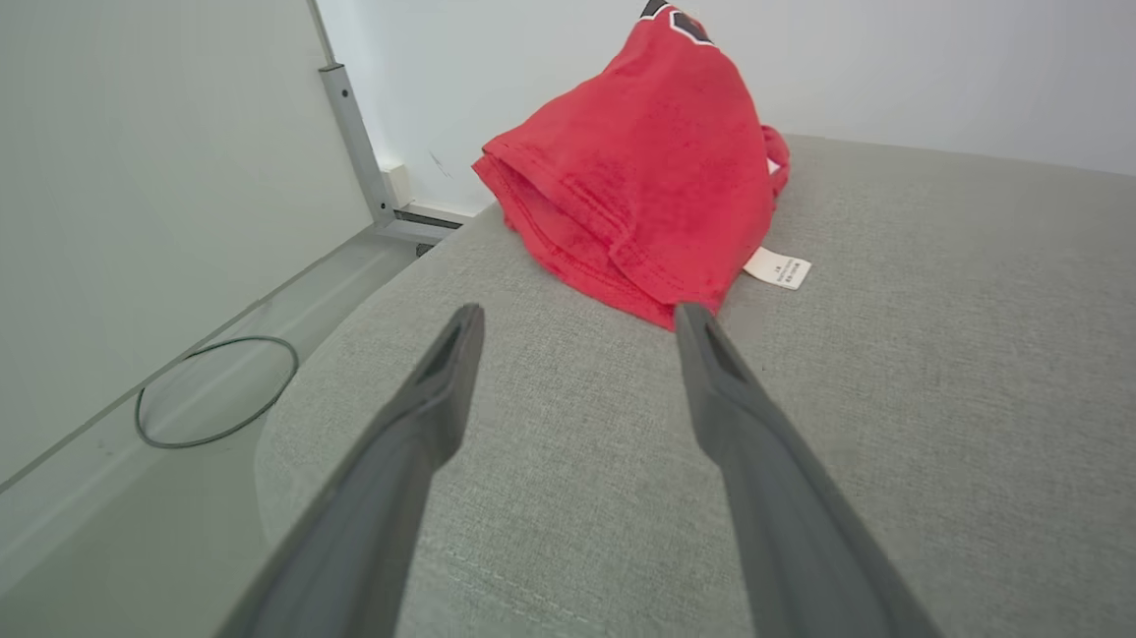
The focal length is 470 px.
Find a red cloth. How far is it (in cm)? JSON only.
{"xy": [632, 182], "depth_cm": 28.4}
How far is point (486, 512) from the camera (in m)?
0.204
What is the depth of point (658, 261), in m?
0.282
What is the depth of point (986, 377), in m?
0.210
